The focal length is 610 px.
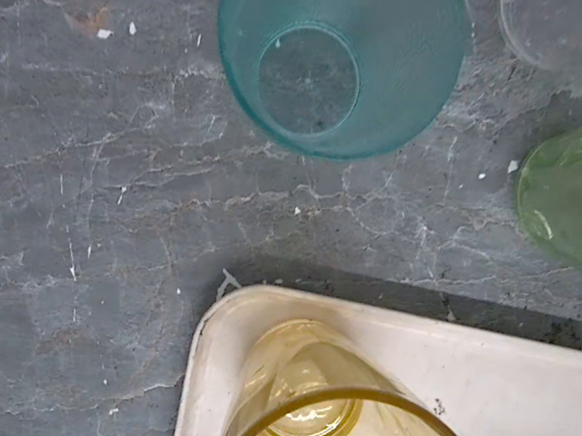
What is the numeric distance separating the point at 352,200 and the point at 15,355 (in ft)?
0.604

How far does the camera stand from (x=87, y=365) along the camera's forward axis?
303 mm

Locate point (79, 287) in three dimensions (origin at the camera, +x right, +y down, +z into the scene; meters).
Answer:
(-0.107, 0.032, 0.301)

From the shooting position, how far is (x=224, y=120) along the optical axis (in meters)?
0.302

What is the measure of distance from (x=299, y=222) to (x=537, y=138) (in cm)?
12.9

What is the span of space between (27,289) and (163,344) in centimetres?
7.2

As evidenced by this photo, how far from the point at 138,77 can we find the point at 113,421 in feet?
0.532

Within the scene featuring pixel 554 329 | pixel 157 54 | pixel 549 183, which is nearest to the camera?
pixel 549 183

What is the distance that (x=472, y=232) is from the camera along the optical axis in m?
0.315

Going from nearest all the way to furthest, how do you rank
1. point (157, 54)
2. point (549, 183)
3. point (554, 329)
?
1. point (549, 183)
2. point (157, 54)
3. point (554, 329)

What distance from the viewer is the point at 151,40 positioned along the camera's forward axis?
0.975 feet

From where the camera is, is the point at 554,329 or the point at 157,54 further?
the point at 554,329

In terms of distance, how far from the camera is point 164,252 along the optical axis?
0.995 feet

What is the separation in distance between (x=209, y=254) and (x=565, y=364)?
0.614 ft

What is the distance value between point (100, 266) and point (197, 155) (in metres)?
0.071

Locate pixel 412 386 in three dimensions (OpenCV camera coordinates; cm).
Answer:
(6.0, 7.9, 31.3)

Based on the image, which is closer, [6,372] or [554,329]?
[6,372]

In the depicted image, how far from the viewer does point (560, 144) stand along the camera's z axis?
27.7 cm

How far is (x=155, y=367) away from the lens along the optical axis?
0.306 meters

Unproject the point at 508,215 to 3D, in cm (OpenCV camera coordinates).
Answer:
(10.9, -0.2, 31.6)

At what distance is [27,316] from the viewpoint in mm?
300

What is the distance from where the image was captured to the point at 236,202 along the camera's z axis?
0.305m
